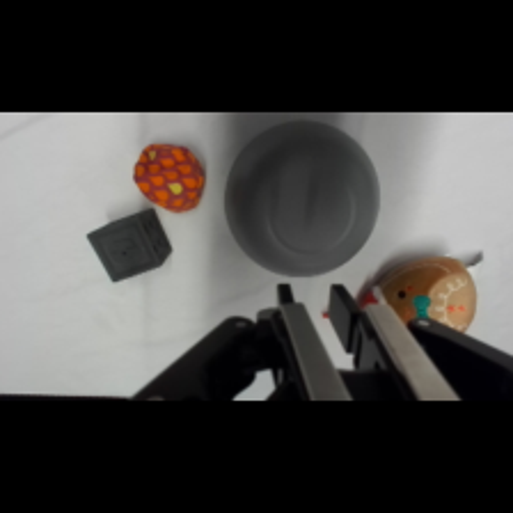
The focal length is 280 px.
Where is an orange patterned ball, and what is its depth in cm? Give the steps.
Location: (170, 177)
Edges: (160, 205), (179, 148)
Size in the image = √((179 − 160)² + (205 − 148)²) = 60 px
Physical size ≈ 5.7 cm
Depth = focal length × physical size / size in the image = 280 × 5.7 / 60 = 26.6 cm
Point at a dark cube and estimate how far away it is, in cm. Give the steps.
Location: (129, 243)
Edges: (120, 221), (141, 272)
Size in the image = √((141 − 120)² + (272 − 221)²) = 55 px
Physical size ≈ 5.5 cm
Depth = focal length × physical size / size in the image = 280 × 5.5 / 55 = 28.0 cm
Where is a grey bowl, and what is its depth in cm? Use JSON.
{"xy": [301, 198], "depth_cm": 26.2}
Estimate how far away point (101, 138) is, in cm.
29.2
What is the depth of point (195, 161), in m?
0.269
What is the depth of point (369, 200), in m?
0.274
